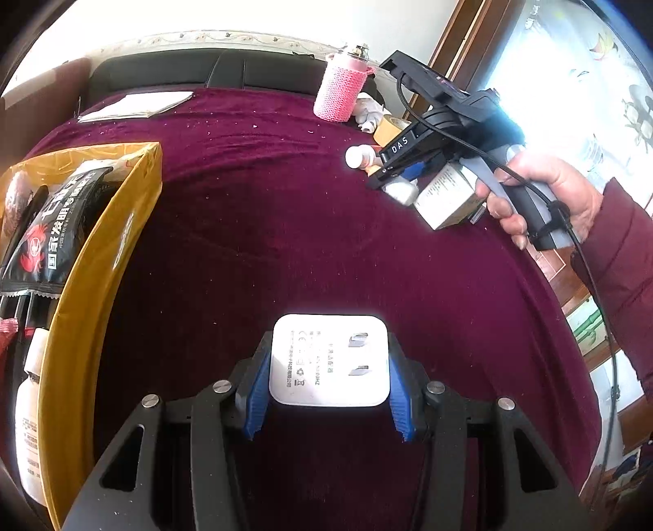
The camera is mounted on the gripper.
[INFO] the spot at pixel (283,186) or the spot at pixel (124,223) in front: spot at pixel (124,223)
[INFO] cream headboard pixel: not visible
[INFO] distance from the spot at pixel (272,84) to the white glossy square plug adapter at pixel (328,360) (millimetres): 1411
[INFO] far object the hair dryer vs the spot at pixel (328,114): not in this picture
